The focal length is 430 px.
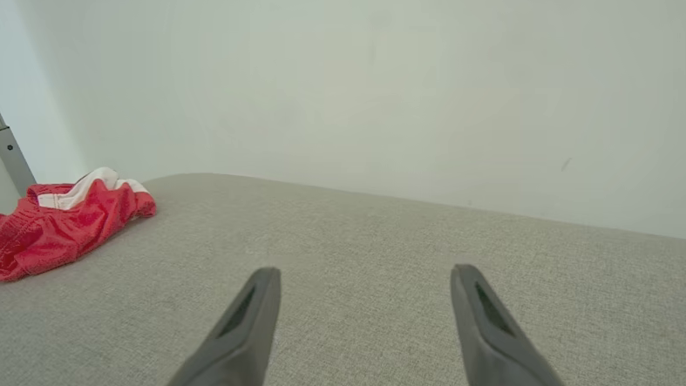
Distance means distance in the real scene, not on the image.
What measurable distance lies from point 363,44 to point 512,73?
0.206m

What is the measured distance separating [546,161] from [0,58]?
3.712 ft

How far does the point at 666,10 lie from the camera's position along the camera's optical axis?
43.0 cm

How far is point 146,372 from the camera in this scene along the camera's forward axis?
25.3 centimetres

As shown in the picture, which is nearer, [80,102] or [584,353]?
[584,353]

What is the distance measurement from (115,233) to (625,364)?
17.87 inches

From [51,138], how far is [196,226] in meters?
0.890

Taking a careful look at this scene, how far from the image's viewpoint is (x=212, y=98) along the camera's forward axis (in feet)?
2.686

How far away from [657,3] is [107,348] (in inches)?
22.65

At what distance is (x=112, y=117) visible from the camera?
100.0 cm

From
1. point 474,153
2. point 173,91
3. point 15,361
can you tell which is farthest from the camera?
point 173,91

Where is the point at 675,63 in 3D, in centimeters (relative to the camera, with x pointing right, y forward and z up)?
(34.5, 43.6, 13.6)

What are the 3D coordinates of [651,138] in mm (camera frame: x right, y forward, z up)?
(346, 465, 64)

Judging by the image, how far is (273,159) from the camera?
31.11 inches

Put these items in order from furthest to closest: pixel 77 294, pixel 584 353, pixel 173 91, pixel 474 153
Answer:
pixel 173 91 → pixel 474 153 → pixel 77 294 → pixel 584 353

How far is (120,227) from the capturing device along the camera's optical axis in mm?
453

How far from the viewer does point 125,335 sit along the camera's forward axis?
0.288m

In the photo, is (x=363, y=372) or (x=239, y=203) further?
(x=239, y=203)

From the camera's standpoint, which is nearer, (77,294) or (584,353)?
(584,353)

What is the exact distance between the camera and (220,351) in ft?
0.267

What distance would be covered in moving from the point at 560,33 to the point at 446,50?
5.27 inches

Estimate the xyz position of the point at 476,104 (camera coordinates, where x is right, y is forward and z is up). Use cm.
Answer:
(17.2, 56.4, 11.4)

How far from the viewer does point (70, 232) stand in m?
0.411
